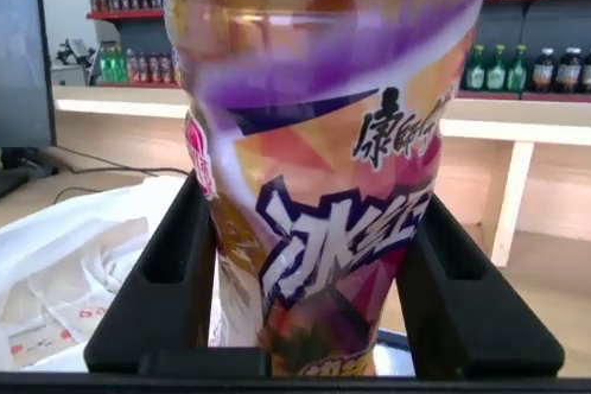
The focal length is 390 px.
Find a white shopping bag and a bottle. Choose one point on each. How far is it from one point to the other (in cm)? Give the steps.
White shopping bag: pixel (4, 303), depth ≈ 42.7 cm
Bottle: pixel (544, 62), depth ≈ 164.3 cm
Difference in the image plane ≈ 157.7 cm
Depth difference = 164.3 - 42.7 = 121.6 cm
Distance = sqrt(difference in the image plane^2 + depth difference^2) = sqrt(157.7^2 + 121.6^2) = 199.1 cm
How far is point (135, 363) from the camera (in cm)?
6.6
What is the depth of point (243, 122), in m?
0.068
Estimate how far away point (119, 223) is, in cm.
49.7
